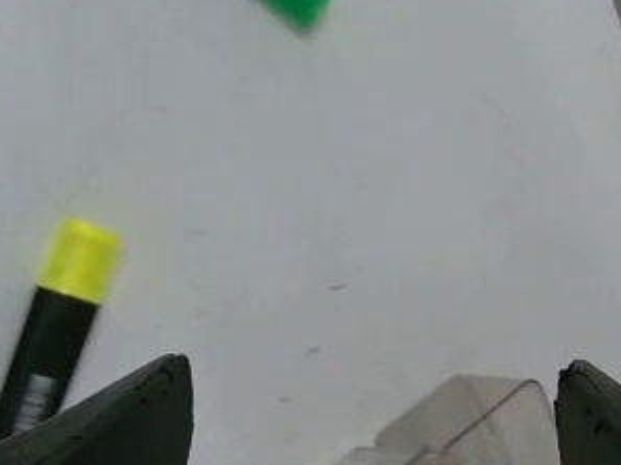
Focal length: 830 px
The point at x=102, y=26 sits thirty-nine centimetres from the camera.
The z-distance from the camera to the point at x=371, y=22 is forty-seven centimetres.
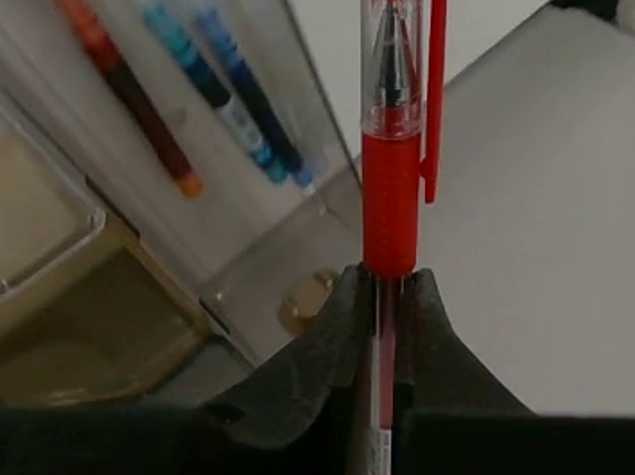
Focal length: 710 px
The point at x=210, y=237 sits thirty-four centimetres from the camera.
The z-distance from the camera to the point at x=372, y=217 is thirteen centimetres.
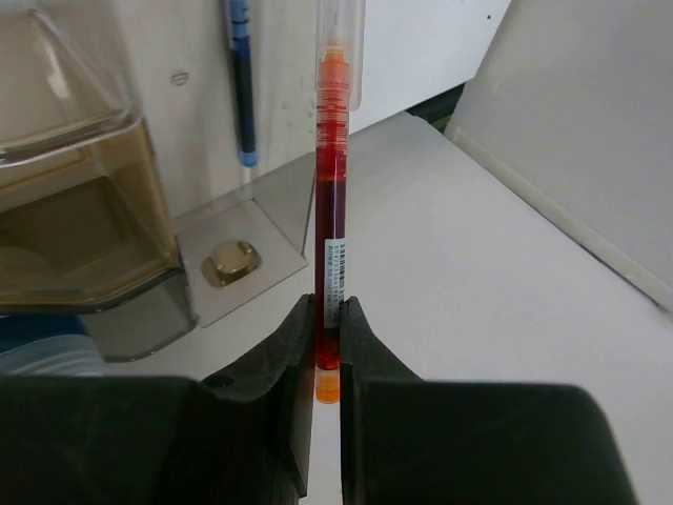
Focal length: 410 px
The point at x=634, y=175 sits thirty-two centimetres from the camera.
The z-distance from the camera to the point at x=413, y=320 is thirty-one centimetres.
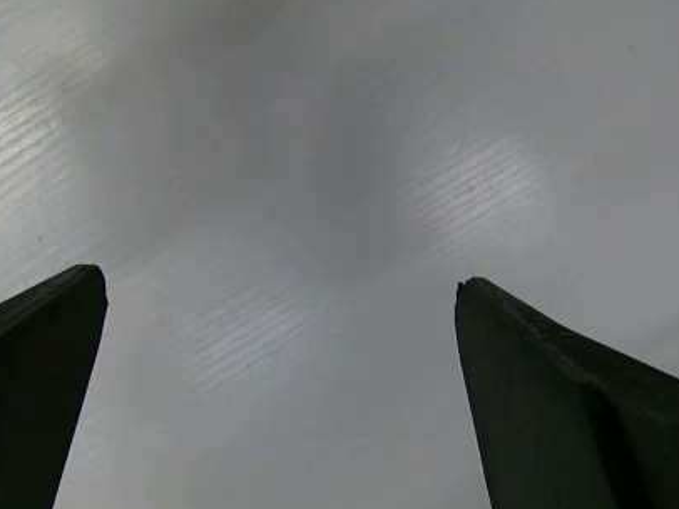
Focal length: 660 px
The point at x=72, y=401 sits thirteen centimetres from the camera.
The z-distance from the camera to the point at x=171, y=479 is thirty centimetres.
